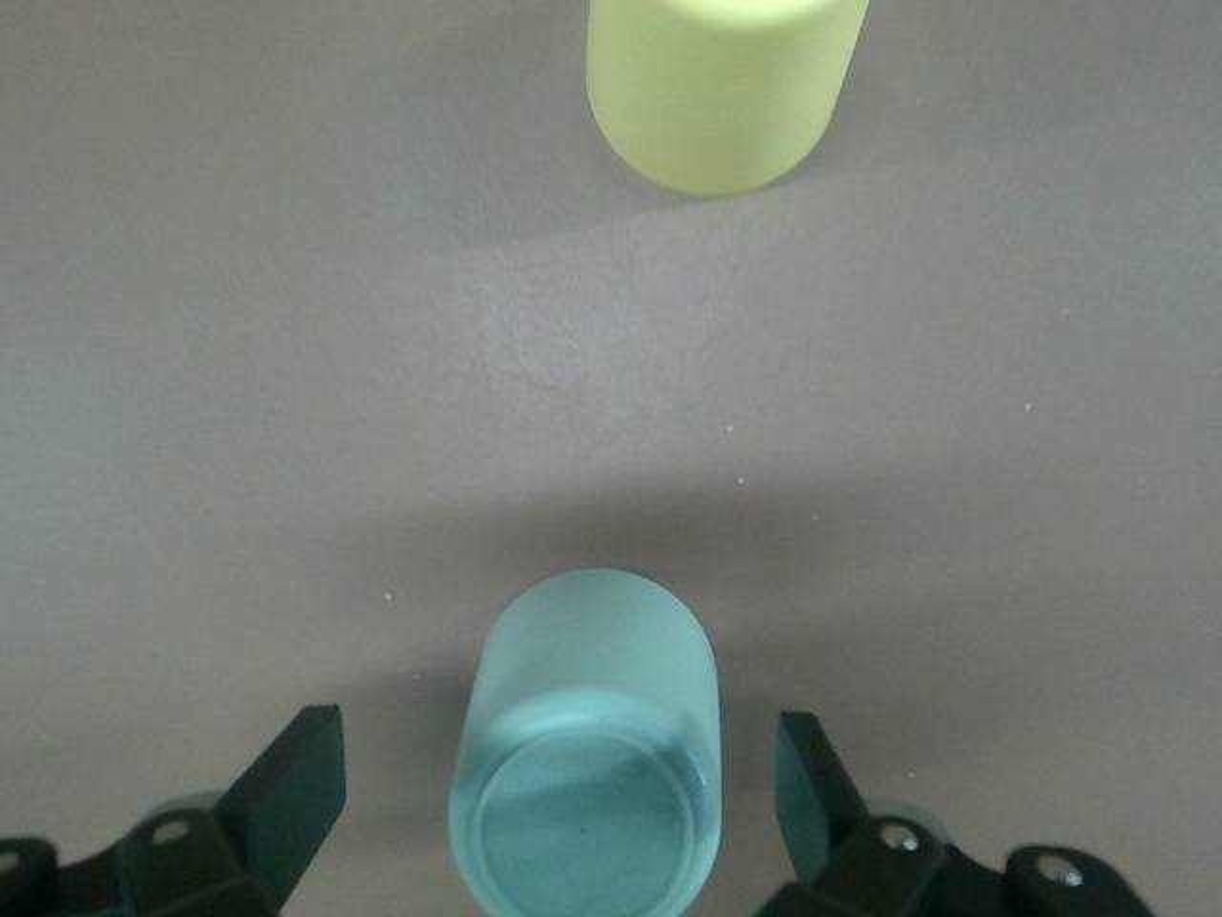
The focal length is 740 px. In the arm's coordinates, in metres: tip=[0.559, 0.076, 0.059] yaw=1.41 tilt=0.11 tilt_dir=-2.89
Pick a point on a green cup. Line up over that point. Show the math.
Green cup: at (589, 755)
Going straight down, the gripper lands at: (567, 730)
Offset right in the image ~ 0.007 m
Offset up in the image ~ 0.002 m
Image right, in the arm's axes = (cos(yaw), sin(yaw)) = (cos(1.41), sin(1.41)) = (0.160, 0.987)
Image up, in the arm's axes = (-sin(yaw), cos(yaw)) = (-0.987, 0.160)
Move = offset right * image right + offset up * image up = 0.007 * (0.160, 0.987) + 0.002 * (-0.987, 0.160) = (-0.001, 0.007) m
New position = tip + move = (0.559, 0.076) + (-0.001, 0.007) = (0.558, 0.083) m
Length of the move = sqrt((-0.001)**2 + 0.007**2) = 0.007 m
Lined up to begin with (within 0.02 m)? 0.007 < 0.02, so yes
